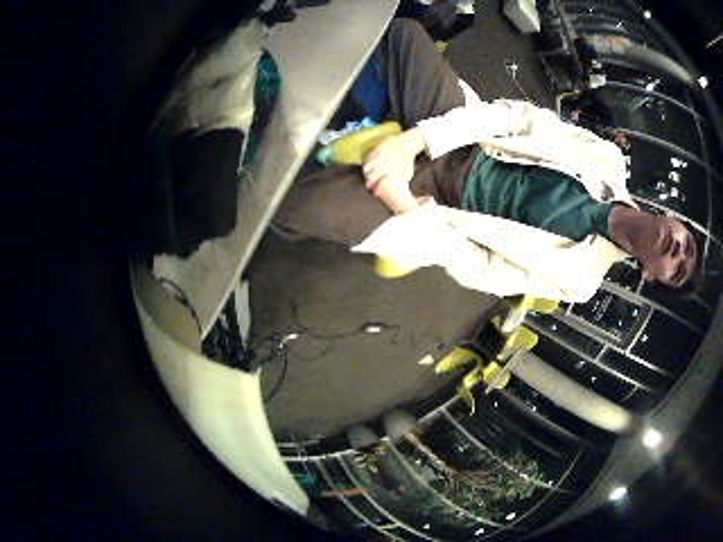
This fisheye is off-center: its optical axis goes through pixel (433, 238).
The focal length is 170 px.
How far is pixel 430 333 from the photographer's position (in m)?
1.635

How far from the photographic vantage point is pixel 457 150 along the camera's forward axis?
435mm

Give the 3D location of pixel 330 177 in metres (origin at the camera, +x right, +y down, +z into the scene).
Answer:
(-0.236, -0.141, 0.339)

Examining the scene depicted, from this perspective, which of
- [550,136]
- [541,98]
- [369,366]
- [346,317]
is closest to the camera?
[550,136]

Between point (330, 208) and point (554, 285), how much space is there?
0.535m

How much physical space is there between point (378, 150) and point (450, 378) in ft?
11.644

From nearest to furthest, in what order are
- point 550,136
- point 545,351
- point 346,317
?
point 550,136, point 346,317, point 545,351

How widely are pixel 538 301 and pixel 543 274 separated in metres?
2.431

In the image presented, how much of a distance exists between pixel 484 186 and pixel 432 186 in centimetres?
13.1

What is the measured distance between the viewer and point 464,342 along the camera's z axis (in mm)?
2212

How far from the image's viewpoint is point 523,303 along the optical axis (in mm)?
2070

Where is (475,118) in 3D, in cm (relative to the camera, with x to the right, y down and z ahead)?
(9.6, -27.6, 33.4)

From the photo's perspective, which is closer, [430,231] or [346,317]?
[430,231]

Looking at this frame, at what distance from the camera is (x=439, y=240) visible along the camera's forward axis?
0.385 meters

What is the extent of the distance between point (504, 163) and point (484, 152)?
62 mm

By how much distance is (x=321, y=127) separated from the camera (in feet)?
0.389

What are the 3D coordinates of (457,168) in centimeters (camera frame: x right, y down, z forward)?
(5.9, -17.6, 40.3)

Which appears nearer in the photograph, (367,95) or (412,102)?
(412,102)

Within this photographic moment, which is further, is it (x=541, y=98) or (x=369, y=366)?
(x=541, y=98)

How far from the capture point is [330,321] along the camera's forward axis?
0.935 metres

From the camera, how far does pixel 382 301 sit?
3.776 feet

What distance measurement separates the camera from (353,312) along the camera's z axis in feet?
3.361

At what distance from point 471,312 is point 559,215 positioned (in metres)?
1.985
